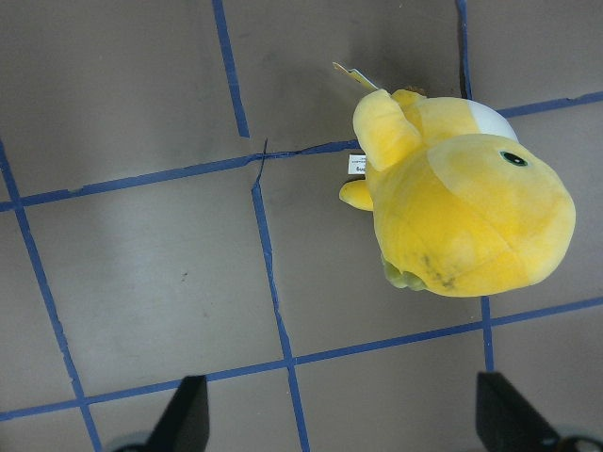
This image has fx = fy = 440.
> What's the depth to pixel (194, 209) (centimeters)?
Looks like 46.0 cm.
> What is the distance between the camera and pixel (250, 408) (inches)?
That's 20.2 in.
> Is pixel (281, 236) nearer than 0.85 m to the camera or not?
Yep.
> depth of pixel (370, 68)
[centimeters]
Its depth is about 44.1 cm.
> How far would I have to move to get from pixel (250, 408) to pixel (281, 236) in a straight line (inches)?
Around 8.3 in.
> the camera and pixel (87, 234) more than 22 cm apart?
Yep.
